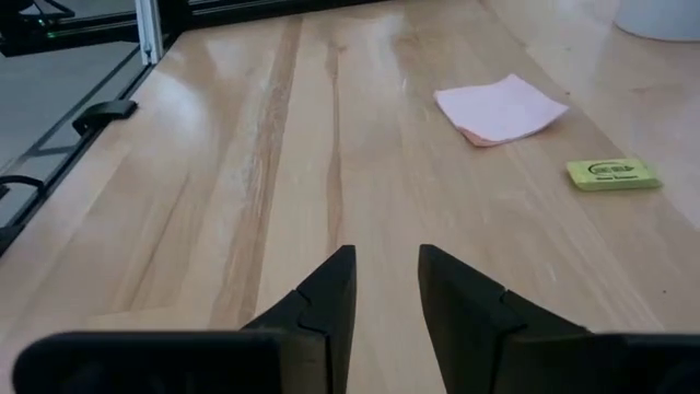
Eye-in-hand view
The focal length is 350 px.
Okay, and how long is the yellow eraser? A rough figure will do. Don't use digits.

five centimetres

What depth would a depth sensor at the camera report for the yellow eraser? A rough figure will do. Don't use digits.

twenty-one centimetres

